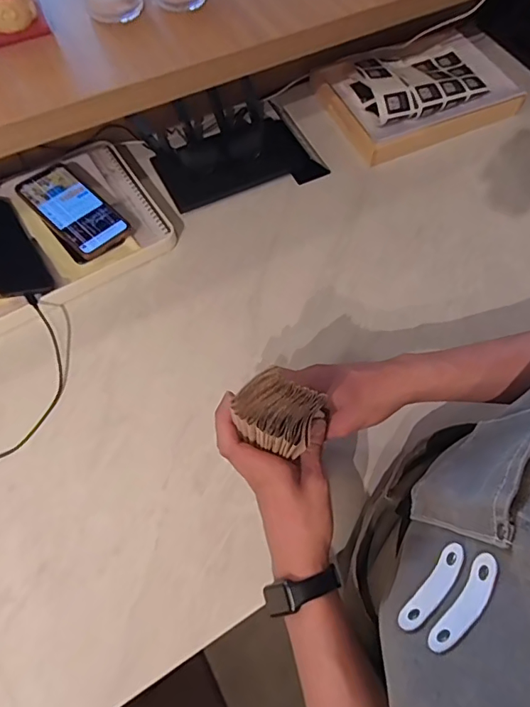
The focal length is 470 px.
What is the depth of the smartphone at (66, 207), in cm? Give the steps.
Edge pixels: (41, 171), (109, 250)
True span across the line of sight: about 14.6 cm
Apparent span = sqrt((109 - 41)^2 + (250 - 171)^2) = 104 px
Depth = focal length * true span / apparent span = 470 * 14.6 / 104 = 66.0 cm
